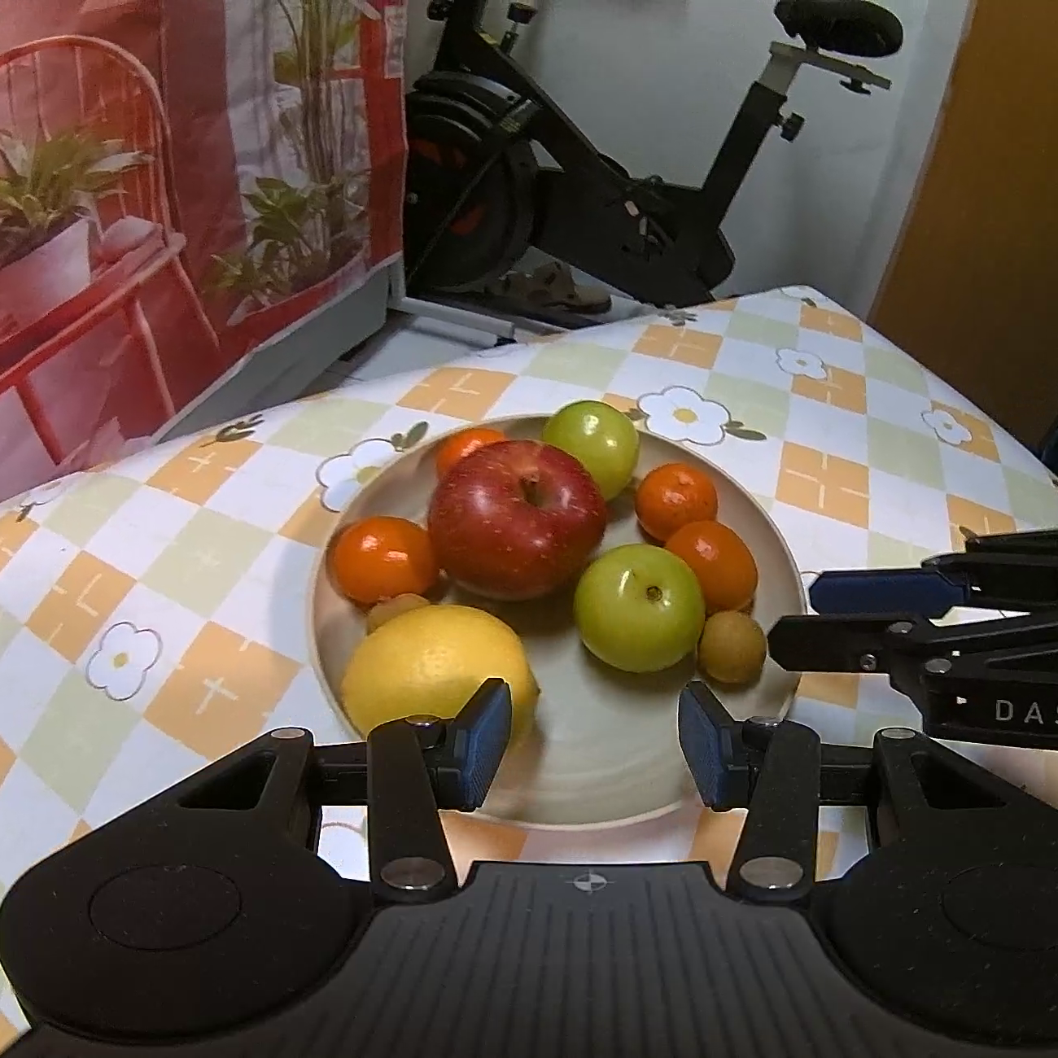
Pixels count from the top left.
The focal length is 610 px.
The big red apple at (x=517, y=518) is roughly 6.3cm across.
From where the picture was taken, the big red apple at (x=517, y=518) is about 21.2cm away.
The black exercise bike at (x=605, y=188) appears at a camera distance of 88.3cm.
